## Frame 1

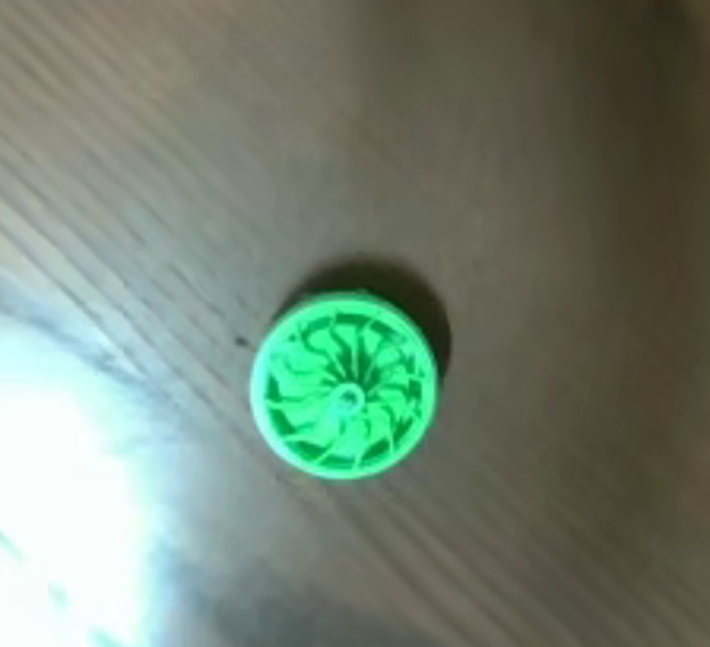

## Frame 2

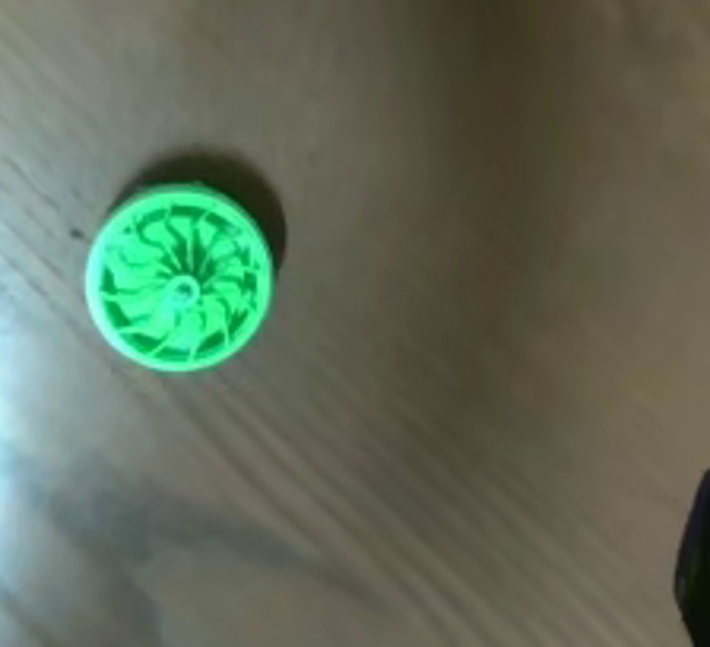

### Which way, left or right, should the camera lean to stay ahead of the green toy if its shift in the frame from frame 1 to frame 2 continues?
left

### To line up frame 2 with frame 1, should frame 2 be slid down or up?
down

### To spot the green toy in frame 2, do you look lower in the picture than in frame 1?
no

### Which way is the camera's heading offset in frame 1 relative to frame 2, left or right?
left

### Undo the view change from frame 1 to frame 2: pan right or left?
left

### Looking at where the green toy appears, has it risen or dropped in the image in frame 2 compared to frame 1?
risen

